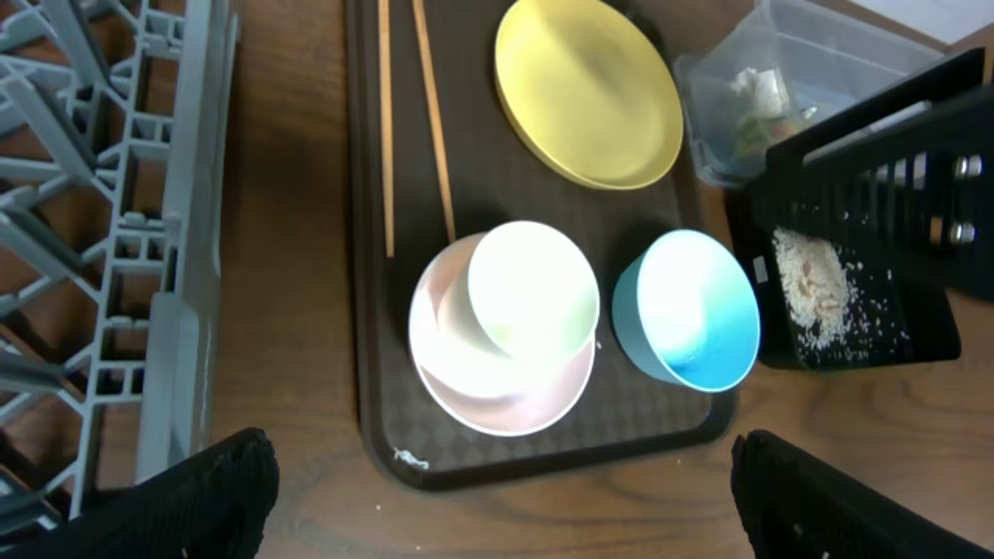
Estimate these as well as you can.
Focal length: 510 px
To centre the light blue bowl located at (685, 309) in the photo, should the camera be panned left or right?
Right.
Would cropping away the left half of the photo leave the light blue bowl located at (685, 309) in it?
Yes.
